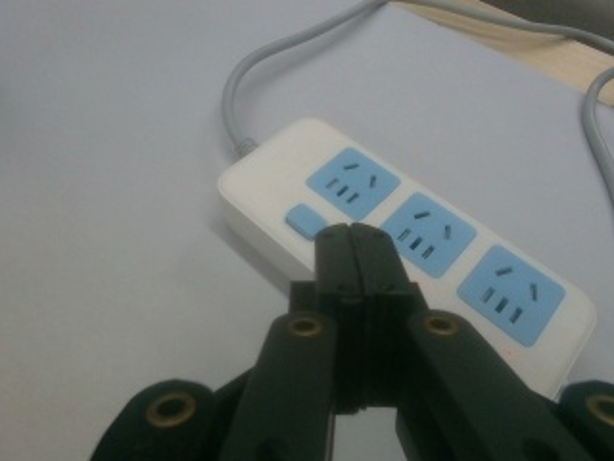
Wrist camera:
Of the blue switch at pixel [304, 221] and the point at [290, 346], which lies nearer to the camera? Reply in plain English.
The point at [290, 346] is closest.
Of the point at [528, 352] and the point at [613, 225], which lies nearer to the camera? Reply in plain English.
The point at [528, 352] is closest.
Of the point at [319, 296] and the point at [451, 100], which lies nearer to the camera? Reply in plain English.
The point at [319, 296] is closest.
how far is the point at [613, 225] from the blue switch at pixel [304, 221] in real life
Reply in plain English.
My estimate is 174 millimeters.
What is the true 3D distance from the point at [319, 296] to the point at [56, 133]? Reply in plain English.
Just about 243 millimeters.
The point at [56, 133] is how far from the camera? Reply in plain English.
About 255 millimeters.
